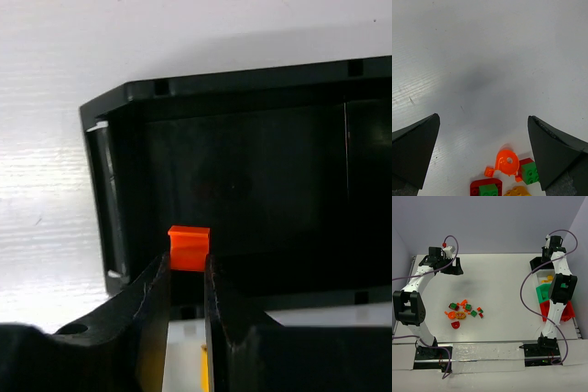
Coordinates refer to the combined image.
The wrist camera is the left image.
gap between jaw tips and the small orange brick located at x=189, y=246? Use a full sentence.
The distance from the fingertips to the small orange brick located at x=189, y=246 is 0.010 meters.
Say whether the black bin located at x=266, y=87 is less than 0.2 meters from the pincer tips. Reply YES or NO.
YES
